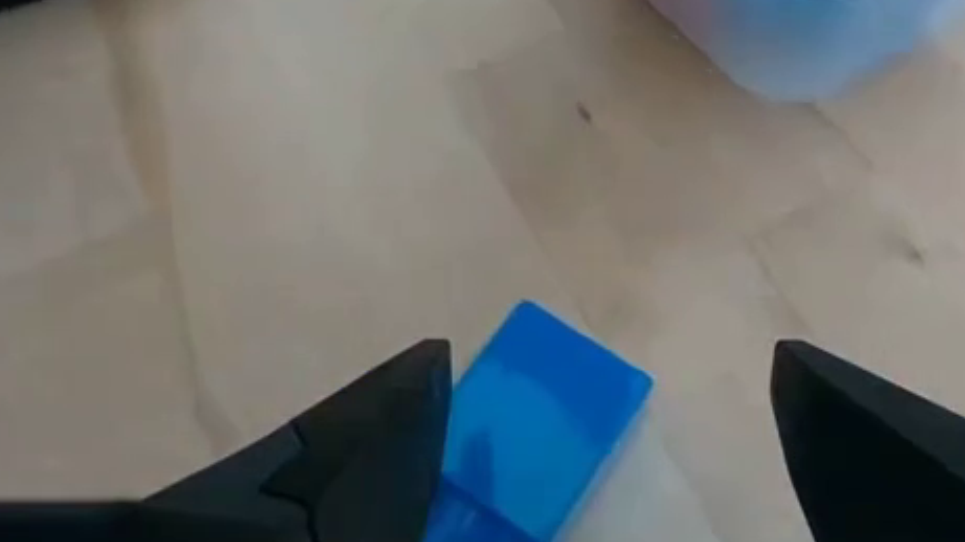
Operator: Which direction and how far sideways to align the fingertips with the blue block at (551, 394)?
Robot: Left: 1.0 cm.
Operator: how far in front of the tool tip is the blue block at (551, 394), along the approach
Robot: 1.8 cm.
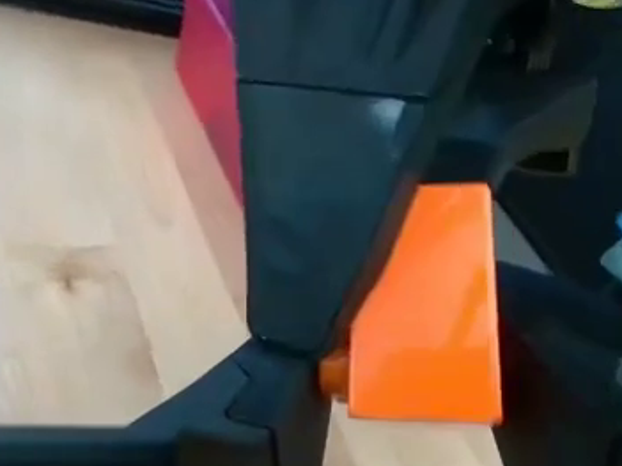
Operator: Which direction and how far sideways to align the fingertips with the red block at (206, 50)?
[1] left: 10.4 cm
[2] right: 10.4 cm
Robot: 1
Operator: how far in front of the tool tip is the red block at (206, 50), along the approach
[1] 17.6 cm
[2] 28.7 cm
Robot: 2
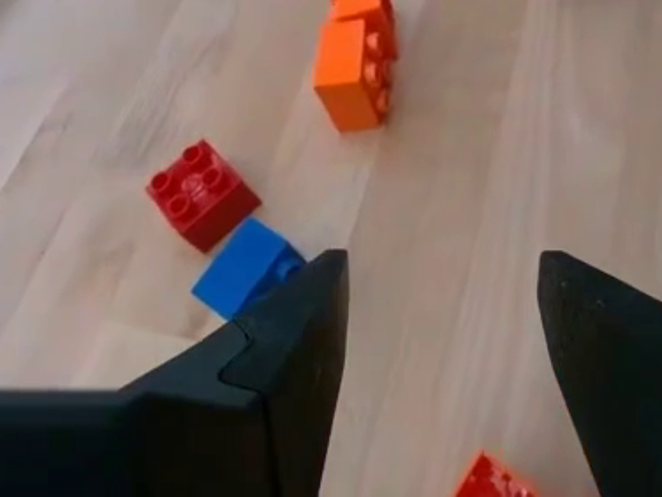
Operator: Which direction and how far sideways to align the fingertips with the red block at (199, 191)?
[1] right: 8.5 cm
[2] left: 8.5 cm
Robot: 2
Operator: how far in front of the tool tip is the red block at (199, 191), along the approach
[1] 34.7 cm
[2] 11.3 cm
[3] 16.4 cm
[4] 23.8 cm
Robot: 2
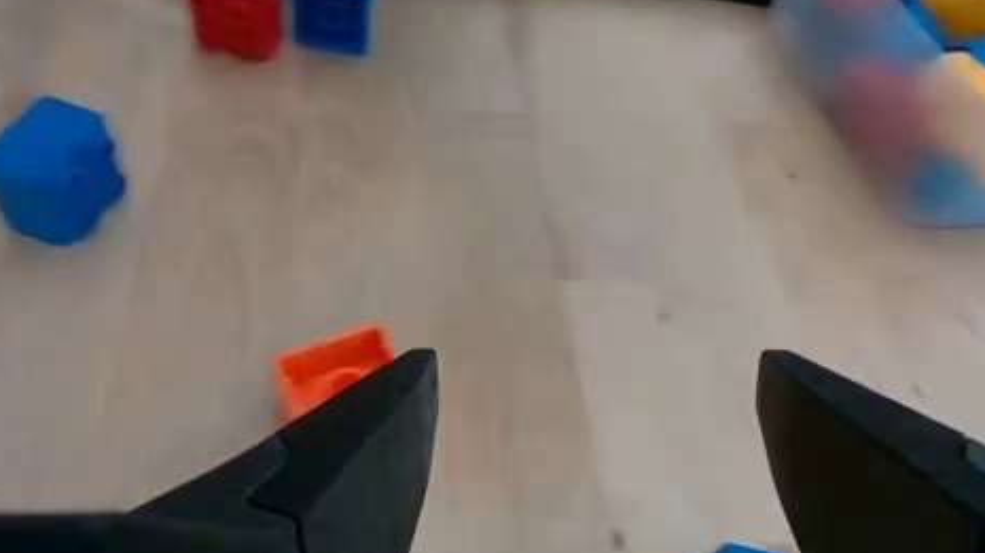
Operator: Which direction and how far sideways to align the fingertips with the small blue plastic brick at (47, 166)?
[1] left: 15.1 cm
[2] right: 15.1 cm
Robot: 1
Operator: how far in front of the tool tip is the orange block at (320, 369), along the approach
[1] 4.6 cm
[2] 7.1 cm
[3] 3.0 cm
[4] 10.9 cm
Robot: 2
